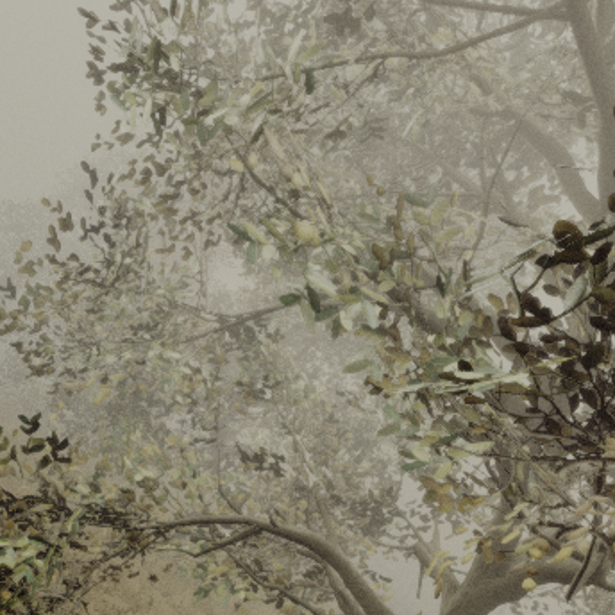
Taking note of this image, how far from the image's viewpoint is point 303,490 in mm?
9075

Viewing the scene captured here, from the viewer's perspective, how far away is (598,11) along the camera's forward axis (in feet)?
19.4

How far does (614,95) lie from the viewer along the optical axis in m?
6.10

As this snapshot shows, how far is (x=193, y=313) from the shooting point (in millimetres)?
7592

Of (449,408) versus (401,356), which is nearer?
(449,408)

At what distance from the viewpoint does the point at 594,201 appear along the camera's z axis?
23.8ft

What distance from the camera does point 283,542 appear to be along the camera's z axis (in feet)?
28.4

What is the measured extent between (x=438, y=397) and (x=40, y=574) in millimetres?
3609

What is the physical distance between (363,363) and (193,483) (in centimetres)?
414

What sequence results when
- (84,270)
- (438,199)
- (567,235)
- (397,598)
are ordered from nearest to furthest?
(567,235), (84,270), (438,199), (397,598)

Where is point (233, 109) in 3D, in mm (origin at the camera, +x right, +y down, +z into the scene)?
(-530, -1296, 4008)

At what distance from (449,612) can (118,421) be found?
9.42 metres

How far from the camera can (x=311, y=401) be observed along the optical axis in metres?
9.25

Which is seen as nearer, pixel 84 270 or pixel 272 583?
pixel 84 270

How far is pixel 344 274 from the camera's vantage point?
4044mm

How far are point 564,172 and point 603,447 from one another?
16.6 ft

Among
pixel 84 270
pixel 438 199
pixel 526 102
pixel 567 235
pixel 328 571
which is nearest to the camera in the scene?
pixel 567 235

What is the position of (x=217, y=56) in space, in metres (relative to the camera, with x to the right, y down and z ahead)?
(-0.57, -1.46, 3.56)

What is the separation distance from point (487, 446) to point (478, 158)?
22.7 feet

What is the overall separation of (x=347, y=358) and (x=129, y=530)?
1168 centimetres

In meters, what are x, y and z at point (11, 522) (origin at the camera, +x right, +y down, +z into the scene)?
(-3.18, 2.32, 5.51)

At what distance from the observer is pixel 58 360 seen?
2940 cm
